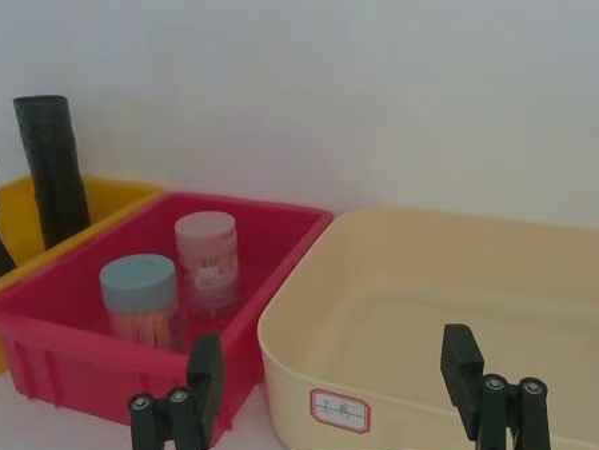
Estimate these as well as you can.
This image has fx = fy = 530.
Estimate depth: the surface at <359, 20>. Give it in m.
0.417
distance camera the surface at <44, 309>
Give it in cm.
38.5
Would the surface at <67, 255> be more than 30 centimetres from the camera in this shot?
Yep
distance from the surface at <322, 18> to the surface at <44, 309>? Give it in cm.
31.0
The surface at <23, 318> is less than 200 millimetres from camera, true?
Nope
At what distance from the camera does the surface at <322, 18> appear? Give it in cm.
42.7
